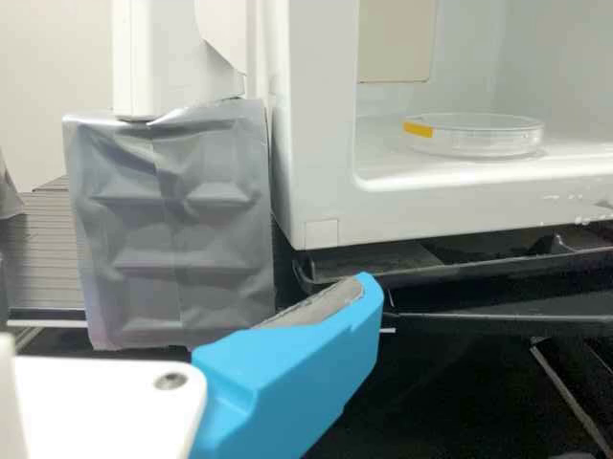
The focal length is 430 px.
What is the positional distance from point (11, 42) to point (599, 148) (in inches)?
35.75

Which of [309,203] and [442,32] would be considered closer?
[309,203]

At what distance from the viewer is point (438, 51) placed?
1.581 feet

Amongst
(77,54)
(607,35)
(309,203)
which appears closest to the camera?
(309,203)

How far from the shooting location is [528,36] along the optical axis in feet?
1.498

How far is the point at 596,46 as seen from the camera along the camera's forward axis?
0.380 m

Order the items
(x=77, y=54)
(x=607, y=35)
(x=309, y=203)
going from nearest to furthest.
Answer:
1. (x=309, y=203)
2. (x=607, y=35)
3. (x=77, y=54)

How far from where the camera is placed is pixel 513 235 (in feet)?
0.899

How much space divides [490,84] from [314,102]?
0.378m

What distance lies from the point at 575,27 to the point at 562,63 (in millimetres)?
33

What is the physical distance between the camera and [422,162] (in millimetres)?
276

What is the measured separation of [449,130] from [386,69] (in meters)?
0.236

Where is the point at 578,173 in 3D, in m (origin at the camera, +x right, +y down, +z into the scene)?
(0.163, -0.033, 0.259)

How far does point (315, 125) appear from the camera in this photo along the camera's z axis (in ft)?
0.707

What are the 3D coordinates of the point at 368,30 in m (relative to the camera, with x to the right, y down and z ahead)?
(0.066, -0.212, 0.462)

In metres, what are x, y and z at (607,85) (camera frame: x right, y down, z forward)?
(0.260, -0.124, 0.372)

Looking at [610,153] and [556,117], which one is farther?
[556,117]

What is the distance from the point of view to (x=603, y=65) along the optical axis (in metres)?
0.374

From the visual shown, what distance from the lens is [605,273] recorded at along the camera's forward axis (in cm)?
27.5

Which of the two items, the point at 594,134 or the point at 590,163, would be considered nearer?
the point at 590,163

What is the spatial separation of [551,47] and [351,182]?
1.097 feet

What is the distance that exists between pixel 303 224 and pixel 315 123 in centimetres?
5.3

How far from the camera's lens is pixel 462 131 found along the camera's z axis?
0.270 meters
